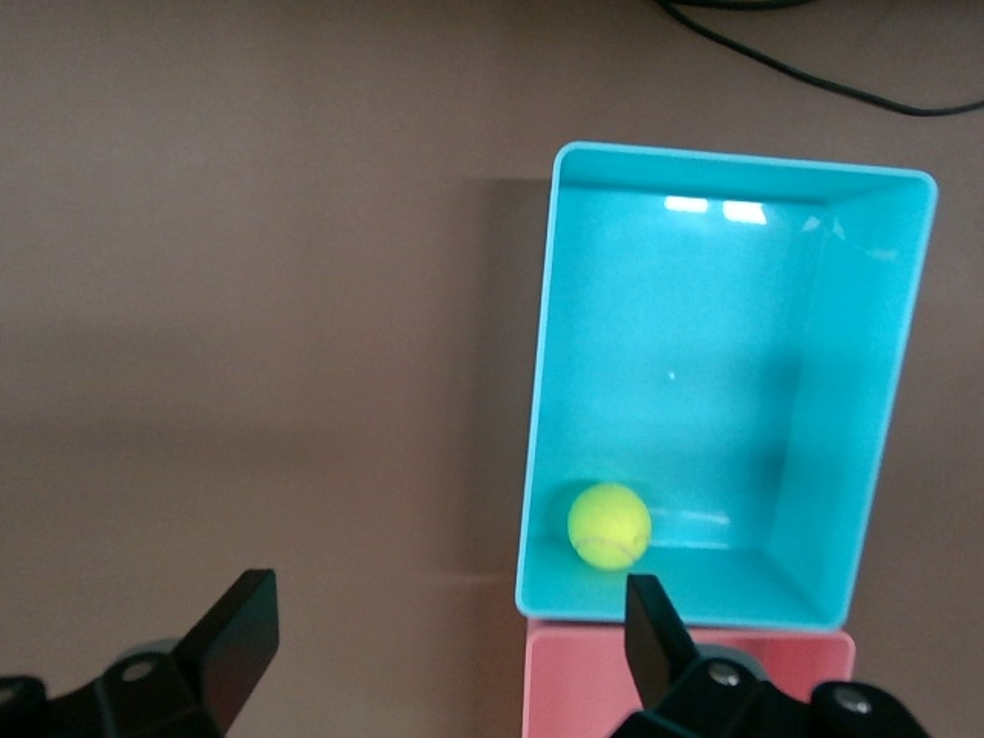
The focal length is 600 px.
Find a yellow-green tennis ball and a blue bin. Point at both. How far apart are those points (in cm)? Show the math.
Yellow-green tennis ball: at (609, 523), depth ≈ 45.1 cm
Blue bin: at (729, 295), depth ≈ 48.1 cm
Difference across the image ≈ 20.5 cm
Depth difference = 48.1 - 45.1 = 3.0 cm
Straight-line distance = √(difference across the image² + depth difference²) = √(20.5² + 3.0²) = 20.7 cm
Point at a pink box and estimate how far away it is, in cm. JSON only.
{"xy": [578, 695], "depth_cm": 54.5}
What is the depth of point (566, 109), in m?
0.450
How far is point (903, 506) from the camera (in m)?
0.518
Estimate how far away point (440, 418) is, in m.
0.494
